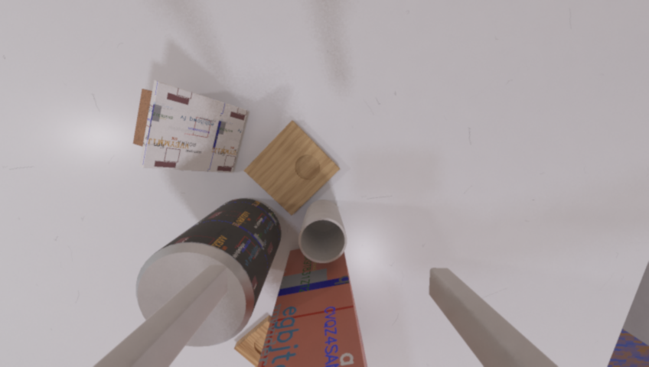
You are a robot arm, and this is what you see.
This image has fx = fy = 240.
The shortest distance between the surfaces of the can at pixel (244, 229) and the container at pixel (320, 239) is 2.5 cm.
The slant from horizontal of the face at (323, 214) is 89°.
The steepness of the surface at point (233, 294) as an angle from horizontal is 0°.
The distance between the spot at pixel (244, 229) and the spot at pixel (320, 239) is 7.9 cm.
